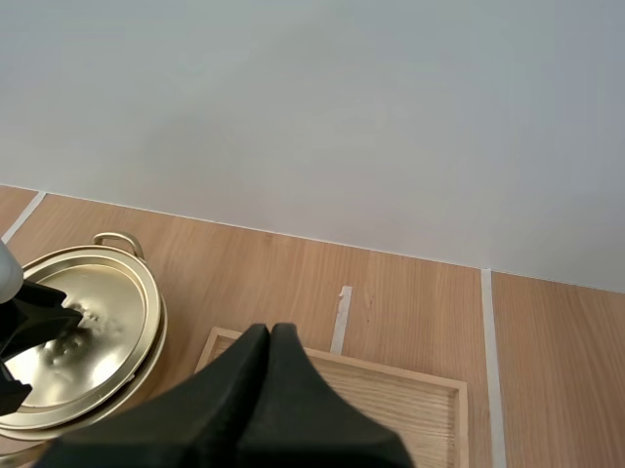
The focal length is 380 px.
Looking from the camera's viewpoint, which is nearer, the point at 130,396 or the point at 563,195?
the point at 130,396

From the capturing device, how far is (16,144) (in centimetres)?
46.4

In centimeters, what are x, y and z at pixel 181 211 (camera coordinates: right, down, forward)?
(-17.9, -3.6, 50.6)

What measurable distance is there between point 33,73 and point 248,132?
0.219 m

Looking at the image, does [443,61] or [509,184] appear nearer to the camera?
[443,61]

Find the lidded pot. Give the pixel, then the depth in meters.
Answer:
(106, 292), 0.363 meters

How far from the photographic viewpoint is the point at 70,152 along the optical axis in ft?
1.491

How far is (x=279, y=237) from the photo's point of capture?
49.4 centimetres

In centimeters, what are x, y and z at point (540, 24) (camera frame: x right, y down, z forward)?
(14.8, -14.0, 24.5)

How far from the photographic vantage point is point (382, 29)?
10.57 inches

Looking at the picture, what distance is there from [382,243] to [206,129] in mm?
241

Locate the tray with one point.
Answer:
[392, 391]

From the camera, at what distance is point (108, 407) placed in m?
0.305

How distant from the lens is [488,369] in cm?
39.2

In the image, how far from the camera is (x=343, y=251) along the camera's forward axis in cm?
48.1

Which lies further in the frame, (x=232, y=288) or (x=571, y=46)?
(x=232, y=288)

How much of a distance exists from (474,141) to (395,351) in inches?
8.87

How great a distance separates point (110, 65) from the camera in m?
0.342

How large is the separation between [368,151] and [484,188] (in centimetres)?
11.9
